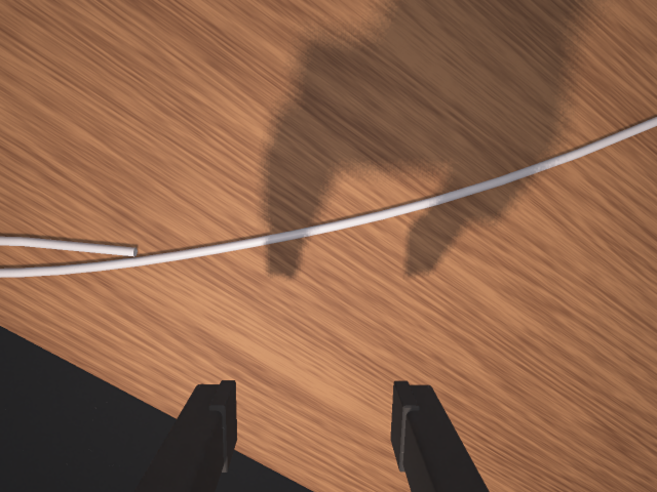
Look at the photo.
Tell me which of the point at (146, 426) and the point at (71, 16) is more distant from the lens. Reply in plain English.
My answer is the point at (146, 426).
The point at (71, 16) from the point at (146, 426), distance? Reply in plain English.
Straight line: 120.4 cm.
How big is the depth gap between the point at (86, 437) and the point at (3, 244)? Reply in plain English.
Around 89.7 cm, I think.
